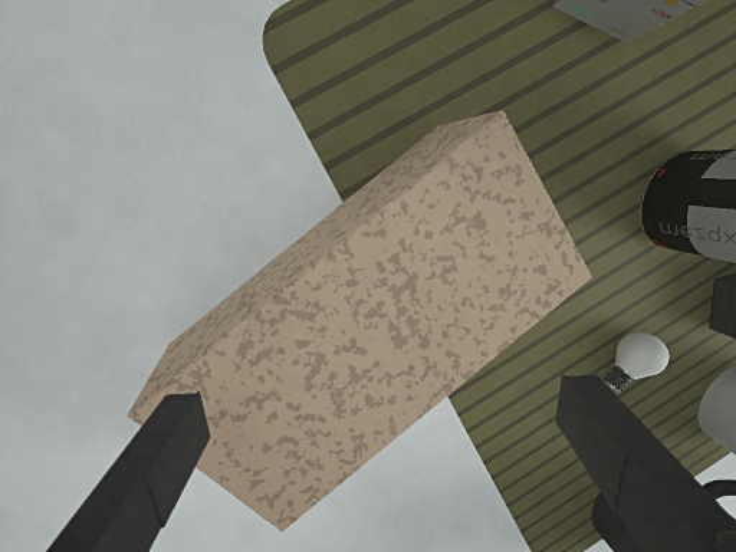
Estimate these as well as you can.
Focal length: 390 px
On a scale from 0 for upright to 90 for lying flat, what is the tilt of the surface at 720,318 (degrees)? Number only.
0

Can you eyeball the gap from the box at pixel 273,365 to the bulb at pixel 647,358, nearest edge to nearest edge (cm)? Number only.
9.4

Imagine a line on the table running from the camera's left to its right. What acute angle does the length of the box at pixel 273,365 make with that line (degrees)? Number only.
37

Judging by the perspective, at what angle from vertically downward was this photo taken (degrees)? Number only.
20

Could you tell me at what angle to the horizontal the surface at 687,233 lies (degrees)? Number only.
89

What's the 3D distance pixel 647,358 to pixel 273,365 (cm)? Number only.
20.7

